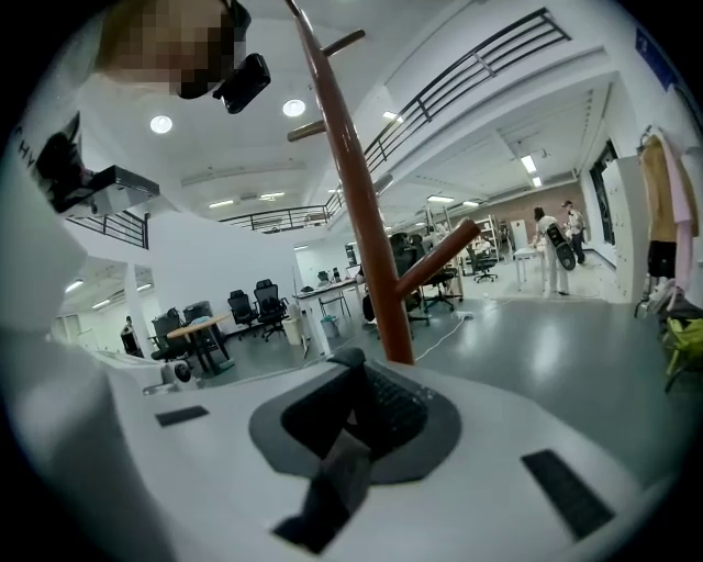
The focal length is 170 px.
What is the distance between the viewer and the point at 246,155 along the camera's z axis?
398.4 centimetres

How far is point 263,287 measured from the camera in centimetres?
333.4

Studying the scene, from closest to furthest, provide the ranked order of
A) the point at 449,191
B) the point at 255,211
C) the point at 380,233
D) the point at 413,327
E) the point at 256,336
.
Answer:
the point at 380,233 < the point at 413,327 < the point at 256,336 < the point at 449,191 < the point at 255,211

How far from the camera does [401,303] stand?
0.492 feet

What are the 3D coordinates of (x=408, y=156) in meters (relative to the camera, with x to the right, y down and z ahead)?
(0.950, -2.202, 2.506)

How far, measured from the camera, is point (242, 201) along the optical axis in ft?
17.272

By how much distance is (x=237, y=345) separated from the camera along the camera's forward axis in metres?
2.816

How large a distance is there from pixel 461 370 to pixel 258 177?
714.3 cm

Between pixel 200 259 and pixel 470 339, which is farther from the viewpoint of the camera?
pixel 200 259

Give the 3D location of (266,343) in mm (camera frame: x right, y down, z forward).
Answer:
(-1645, 1191, 2753)

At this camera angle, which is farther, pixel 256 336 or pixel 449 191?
pixel 449 191

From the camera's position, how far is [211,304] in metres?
3.284

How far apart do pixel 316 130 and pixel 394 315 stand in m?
0.255

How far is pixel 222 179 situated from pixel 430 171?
6.398 metres

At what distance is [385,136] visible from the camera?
9.728ft

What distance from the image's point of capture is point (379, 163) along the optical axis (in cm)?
332.5

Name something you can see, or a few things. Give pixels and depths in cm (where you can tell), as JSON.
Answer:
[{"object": "strap", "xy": [328, 495]}, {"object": "pole", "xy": [357, 218], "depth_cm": 14.8}]

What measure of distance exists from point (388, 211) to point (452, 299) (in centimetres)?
327.1
